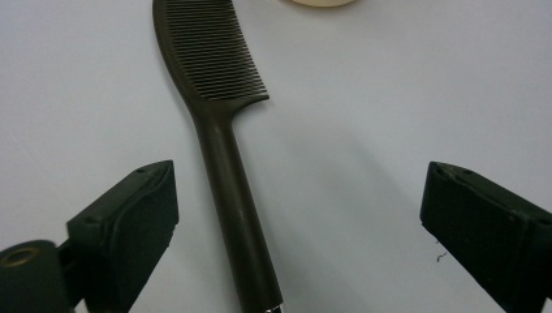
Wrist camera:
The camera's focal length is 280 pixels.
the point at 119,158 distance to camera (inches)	5.8
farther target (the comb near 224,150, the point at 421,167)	point at 421,167
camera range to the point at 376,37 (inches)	7.9
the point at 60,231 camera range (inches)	5.2
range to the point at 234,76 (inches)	6.5
